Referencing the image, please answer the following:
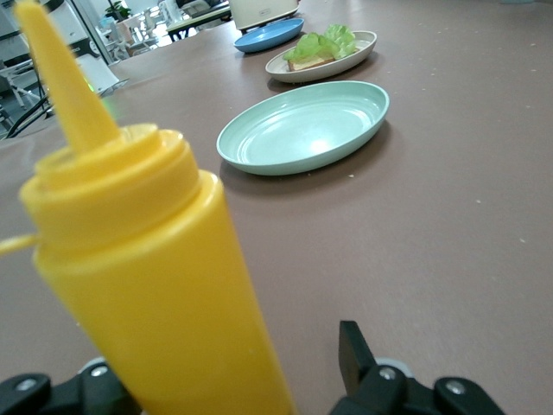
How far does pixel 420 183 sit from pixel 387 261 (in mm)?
87

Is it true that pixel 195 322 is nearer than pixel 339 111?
Yes

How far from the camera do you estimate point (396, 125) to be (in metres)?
0.355

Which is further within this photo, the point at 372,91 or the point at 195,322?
the point at 372,91

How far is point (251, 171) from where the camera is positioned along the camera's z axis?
33.3cm

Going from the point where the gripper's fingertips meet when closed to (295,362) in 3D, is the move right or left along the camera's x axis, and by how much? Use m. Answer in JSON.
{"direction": "right", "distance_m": 0.020}

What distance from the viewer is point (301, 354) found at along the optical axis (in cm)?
18.6

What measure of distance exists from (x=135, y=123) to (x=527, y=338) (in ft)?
2.233

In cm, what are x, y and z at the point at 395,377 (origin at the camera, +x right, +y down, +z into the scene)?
(3.7, 5.3, 10.5)

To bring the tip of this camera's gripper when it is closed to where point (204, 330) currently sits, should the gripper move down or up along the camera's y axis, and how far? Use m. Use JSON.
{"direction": "up", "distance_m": 0.028}

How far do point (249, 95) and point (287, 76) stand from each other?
0.263 feet

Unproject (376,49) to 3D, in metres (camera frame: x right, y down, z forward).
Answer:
(0.173, -0.282, 0.589)

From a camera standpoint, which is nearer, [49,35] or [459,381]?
[49,35]

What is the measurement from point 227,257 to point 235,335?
26 mm

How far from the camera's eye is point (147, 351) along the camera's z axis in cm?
8.5

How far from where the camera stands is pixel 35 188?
0.070m

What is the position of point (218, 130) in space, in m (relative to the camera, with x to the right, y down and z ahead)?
(-0.090, -0.117, 0.499)

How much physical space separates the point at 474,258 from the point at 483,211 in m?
0.045

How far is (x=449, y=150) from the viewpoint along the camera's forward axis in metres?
0.294

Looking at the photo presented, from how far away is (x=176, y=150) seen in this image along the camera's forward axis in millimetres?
77

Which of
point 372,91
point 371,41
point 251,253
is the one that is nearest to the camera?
point 251,253

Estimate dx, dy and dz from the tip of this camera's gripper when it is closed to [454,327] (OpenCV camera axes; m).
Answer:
(0.103, 0.002, 0.009)

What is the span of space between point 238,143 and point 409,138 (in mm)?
199

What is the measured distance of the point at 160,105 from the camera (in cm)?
71.3

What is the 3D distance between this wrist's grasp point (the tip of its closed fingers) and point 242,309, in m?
0.074

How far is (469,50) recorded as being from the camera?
18.23 inches

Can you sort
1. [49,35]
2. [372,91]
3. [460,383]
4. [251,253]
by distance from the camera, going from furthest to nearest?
[372,91] → [251,253] → [460,383] → [49,35]
